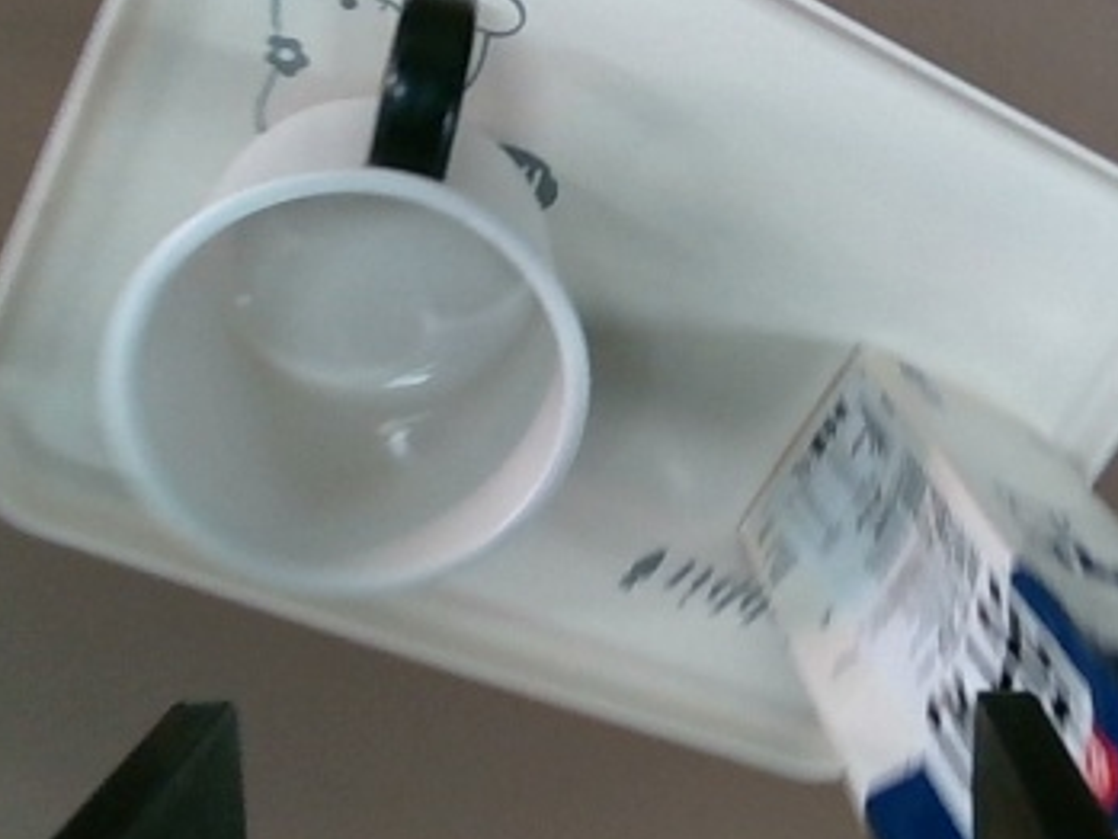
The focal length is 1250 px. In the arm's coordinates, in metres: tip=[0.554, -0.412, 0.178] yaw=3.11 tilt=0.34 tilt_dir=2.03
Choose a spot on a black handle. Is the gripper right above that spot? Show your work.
Black handle: at (437, 17)
Spot straight below the gripper: (551, 323)
Error right in the image ≈ -0.019 m
Error up in the image ≈ 0.067 m
Image right, in the arm's axes = (cos(yaw), sin(yaw)) = (cos(3.11), sin(3.11)) = (-1.000, 0.032)
Image up, in the arm's axes = (-sin(yaw), cos(yaw)) = (-0.032, -1.000)
Move = error right × image right + error up × image up = -0.019 × (-1.000, 0.032) + 0.067 × (-0.032, -1.000) = (0.017, -0.068) m
Goal = tip + move = (0.554, -0.412) + (0.017, -0.068) = (0.571, -0.480) m
Length of the move = √(0.017² + (-0.068)²) = 0.070 m
Lined up (within 0.02 m)? 0.070 ≥ 0.02, so no
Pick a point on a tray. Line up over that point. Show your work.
Tray: at (770, 190)
Spot straight below the gripper: (551, 323)
Error right in the image ≈ 0.066 m
Error up in the image ≈ 0.003 m
Image right, in the arm's axes = (cos(yaw), sin(yaw)) = (cos(3.11), sin(3.11)) = (-1.000, 0.032)
Image up, in the arm's axes = (-sin(yaw), cos(yaw)) = (-0.032, -1.000)
Move = error right × image right + error up × image up = 0.066 × (-1.000, 0.032) + 0.003 × (-0.032, -1.000) = (-0.066, -0.001) m
Goal = tip + move = (0.554, -0.412) + (-0.066, -0.001) = (0.488, -0.413) m
Length of the move = √((-0.066)² + (-0.001)²) = 0.066 m
Lined up before moving (within 0.02 m)? 0.066 ≥ 0.02, so no
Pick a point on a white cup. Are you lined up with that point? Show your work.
White cup: at (344, 369)
Spot straight below the gripper: (551, 323)
Error right in the image ≈ -0.056 m
Error up in the image ≈ -0.039 m
Image right, in the arm's axes = (cos(yaw), sin(yaw)) = (cos(3.11), sin(3.11)) = (-1.000, 0.032)
Image up, in the arm's axes = (-sin(yaw), cos(yaw)) = (-0.032, -1.000)
Move = error right × image right + error up × image up = -0.056 × (-1.000, 0.032) + (-0.039) × (-0.032, -1.000) = (0.057, 0.037) m
Goal = tip + move = (0.554, -0.412) + (0.057, 0.037) = (0.611, -0.375) m
Length of the move = √(0.057² + 0.037²) = 0.068 m
Lined up (within 0.02 m)? 0.068 ≥ 0.02, so no
